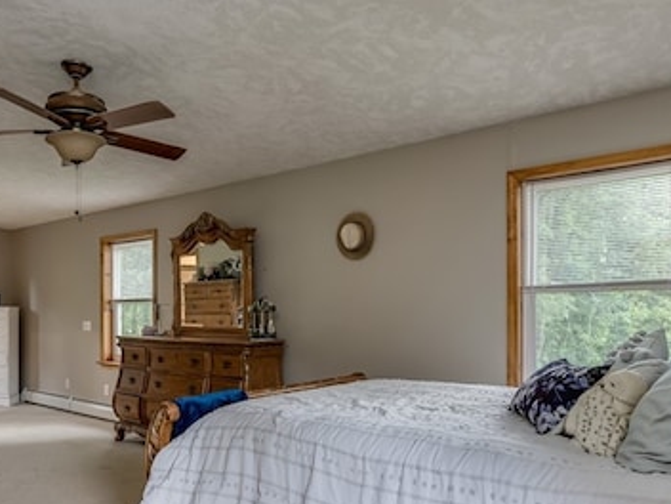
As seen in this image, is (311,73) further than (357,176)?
No

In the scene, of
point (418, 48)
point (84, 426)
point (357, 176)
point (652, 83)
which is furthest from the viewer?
point (84, 426)

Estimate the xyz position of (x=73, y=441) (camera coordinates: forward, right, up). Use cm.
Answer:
(506, -257, -186)

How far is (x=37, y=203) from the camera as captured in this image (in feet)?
19.7

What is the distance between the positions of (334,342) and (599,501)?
10.8 feet

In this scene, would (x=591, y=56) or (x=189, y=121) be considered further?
(x=189, y=121)

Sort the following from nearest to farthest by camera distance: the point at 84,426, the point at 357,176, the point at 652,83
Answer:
the point at 652,83
the point at 357,176
the point at 84,426

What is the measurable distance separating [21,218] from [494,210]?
5777 mm

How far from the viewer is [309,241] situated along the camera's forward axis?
5.01 m

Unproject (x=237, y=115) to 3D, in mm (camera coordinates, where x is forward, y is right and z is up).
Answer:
(3751, -661, 878)

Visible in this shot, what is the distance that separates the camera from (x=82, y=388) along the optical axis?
6622 mm

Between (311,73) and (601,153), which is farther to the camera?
(601,153)

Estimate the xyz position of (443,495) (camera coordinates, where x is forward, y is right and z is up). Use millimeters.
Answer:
(1750, 318, -744)

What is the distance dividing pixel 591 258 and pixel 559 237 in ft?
0.77

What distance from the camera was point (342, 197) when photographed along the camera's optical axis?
15.9 ft

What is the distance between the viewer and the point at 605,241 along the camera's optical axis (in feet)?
12.6

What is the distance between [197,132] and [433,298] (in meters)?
2.08

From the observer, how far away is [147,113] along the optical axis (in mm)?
2709

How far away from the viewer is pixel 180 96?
11.1 feet

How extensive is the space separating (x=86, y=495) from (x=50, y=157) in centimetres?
269

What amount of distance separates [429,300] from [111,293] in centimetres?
399

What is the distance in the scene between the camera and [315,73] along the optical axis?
322cm

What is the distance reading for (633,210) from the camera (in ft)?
12.4
